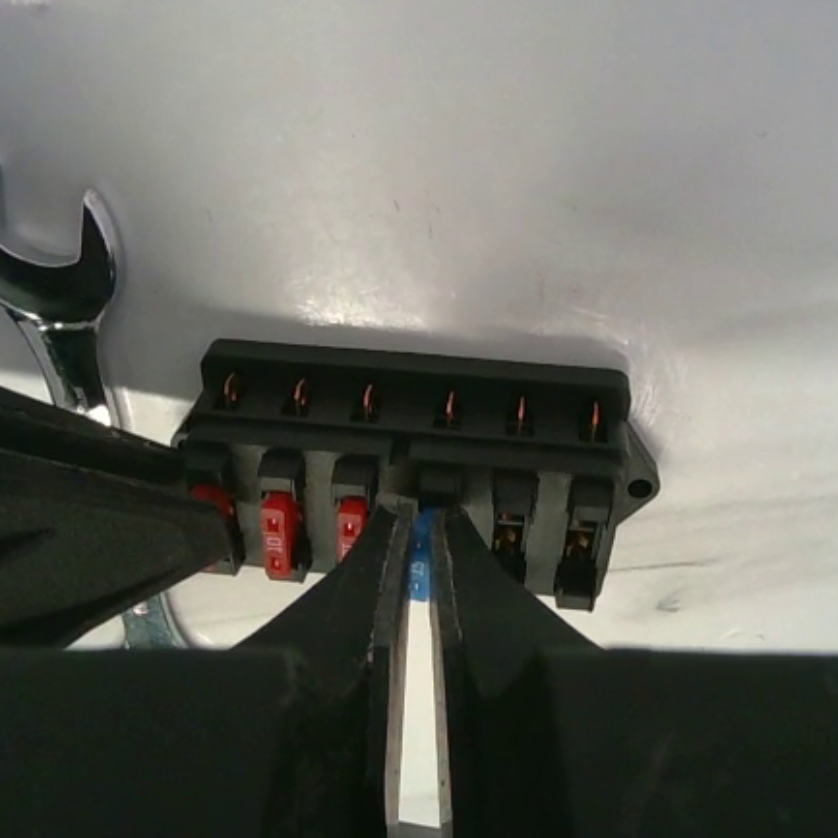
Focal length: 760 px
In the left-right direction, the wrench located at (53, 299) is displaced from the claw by 7.7 cm to the left.
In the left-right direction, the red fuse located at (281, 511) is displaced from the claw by 2.5 cm to the left.
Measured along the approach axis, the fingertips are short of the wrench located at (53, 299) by 4.5 cm.
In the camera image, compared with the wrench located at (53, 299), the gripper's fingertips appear lower.
